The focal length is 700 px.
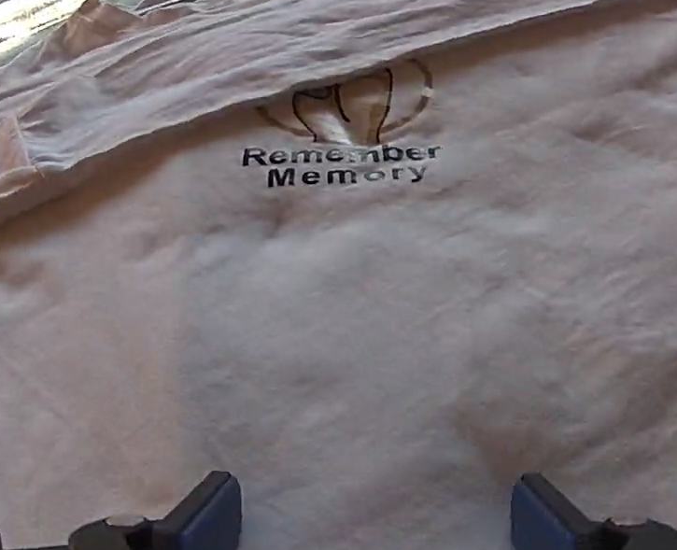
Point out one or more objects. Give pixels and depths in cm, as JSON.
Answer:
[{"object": "white T-shirt", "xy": [383, 302], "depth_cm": 20.5}]

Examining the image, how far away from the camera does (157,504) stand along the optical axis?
0.530ft

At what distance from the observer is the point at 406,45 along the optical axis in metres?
0.313

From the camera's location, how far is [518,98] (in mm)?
280

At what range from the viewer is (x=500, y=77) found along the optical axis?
0.960 ft

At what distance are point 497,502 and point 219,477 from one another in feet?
0.210

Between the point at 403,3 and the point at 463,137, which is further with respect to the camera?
the point at 403,3

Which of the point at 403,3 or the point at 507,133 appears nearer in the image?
the point at 507,133

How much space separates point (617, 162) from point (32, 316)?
0.713 feet

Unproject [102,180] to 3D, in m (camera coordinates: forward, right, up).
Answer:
(0.272, -0.096, 0.039)

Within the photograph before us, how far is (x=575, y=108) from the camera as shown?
0.889 ft

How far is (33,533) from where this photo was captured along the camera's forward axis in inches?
6.29

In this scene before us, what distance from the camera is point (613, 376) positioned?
17.4cm

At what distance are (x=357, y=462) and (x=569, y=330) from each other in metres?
0.071

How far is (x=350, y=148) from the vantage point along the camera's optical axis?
0.266 m

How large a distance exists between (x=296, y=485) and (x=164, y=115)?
182 mm

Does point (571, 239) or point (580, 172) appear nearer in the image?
point (571, 239)

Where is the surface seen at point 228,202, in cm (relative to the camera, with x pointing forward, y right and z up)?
(24.8, -4.0, 2.6)
